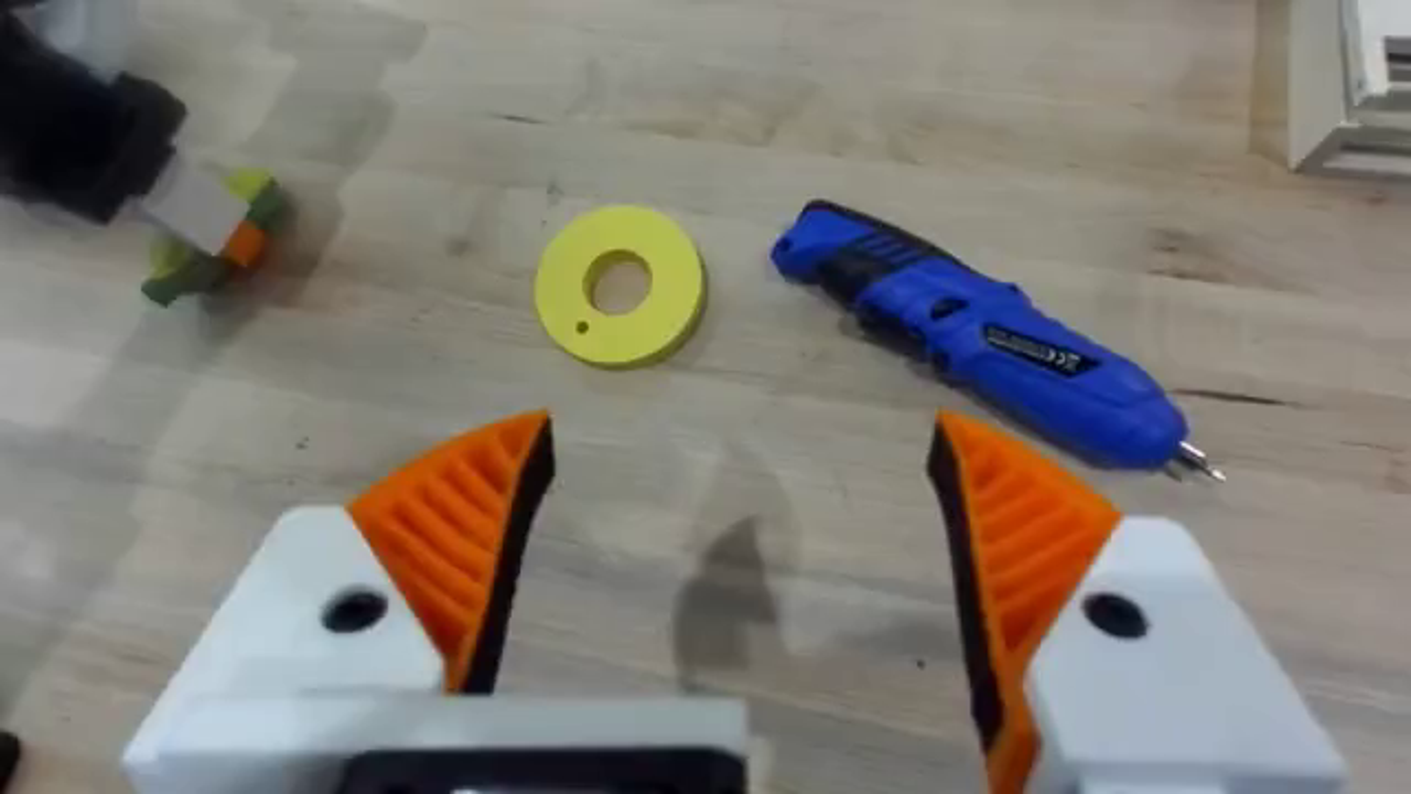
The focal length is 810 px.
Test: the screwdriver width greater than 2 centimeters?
Yes

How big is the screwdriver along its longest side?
23.8 centimeters

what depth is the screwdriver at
37.1 centimeters

